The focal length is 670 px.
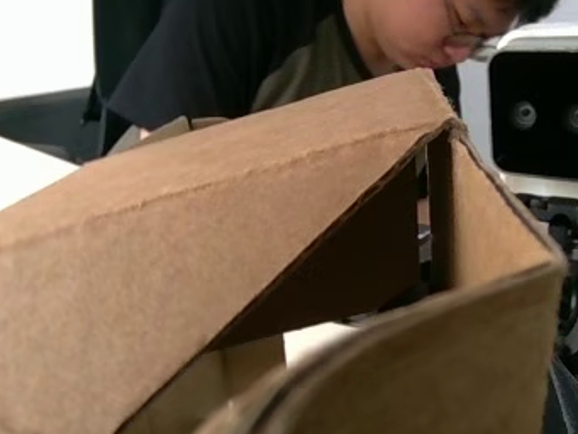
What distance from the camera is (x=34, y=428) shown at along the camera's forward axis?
6.4 centimetres

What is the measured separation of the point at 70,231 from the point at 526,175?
0.172m

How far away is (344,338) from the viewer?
0.049 meters

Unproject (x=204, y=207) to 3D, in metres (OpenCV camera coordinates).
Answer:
(-0.007, -0.001, 0.058)

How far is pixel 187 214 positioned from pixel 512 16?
0.825 m

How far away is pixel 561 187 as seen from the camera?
7.90 inches

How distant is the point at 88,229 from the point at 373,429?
3.1cm

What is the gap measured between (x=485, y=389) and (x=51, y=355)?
0.040m

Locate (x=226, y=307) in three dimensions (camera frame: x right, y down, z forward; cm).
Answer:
(-0.5, 0.8, 5.9)

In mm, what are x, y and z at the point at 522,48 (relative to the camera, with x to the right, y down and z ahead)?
(71, -51, 198)

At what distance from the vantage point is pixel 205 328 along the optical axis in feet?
0.195

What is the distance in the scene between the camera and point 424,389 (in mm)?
51

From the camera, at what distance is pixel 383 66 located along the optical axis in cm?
89.7

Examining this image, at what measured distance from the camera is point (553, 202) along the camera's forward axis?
0.641ft

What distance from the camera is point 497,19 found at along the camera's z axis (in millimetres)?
802

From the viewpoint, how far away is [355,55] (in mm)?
899

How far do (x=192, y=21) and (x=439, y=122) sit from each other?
0.836 meters
